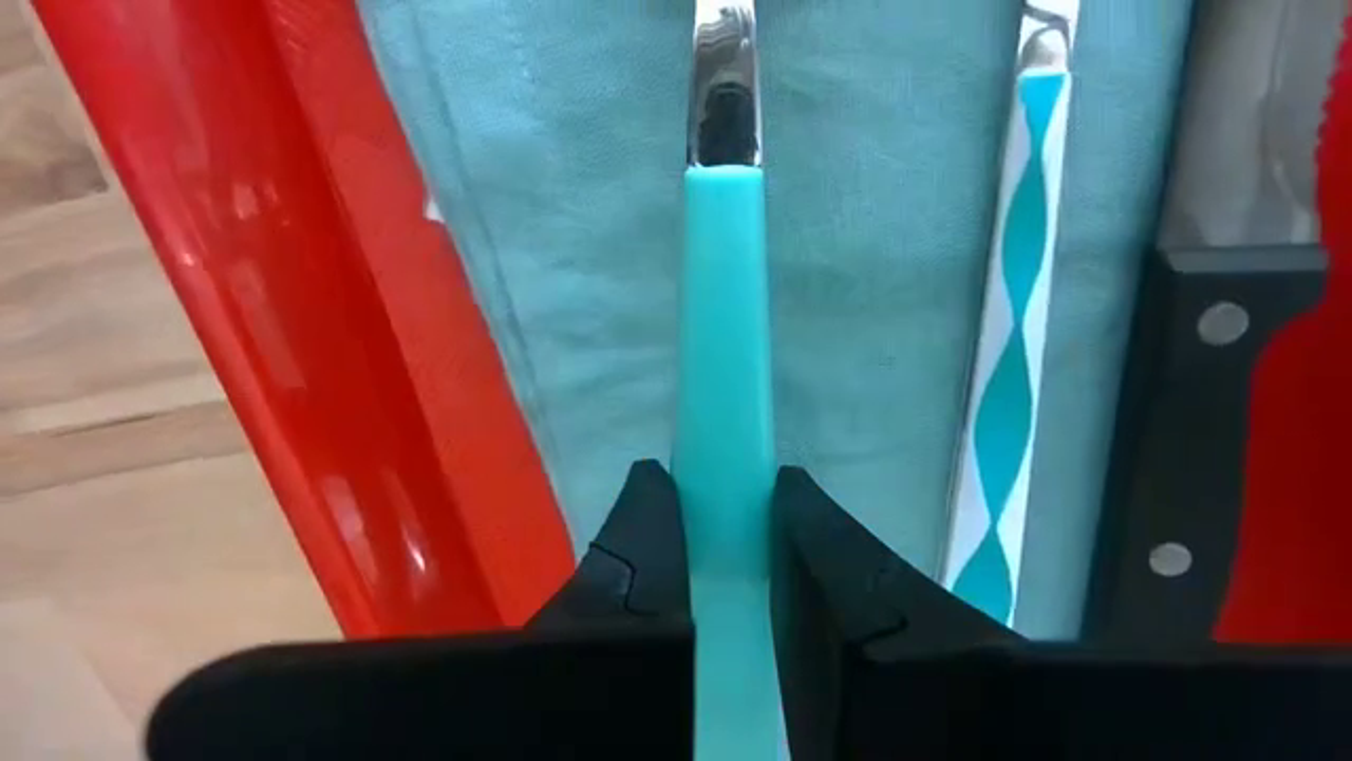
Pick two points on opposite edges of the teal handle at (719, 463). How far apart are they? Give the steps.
Physical span ≈ 1.4 cm
Edges: (672, 464), (774, 462)
Span in pixels = √((774 - 672)² + (464 - 462)²) = 102 px
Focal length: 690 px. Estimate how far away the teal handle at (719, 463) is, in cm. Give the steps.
Depth = focal length × physical span / span in pixels = 690 × 1.4 / 102 = 9.5 cm
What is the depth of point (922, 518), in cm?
13.0
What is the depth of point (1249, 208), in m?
0.098
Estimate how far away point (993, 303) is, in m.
0.108
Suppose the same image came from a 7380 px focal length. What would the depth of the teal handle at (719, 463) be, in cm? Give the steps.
Depth = focal length × physical span / span in pixels = 7380 × 1.4 / 102 = 101.3 cm
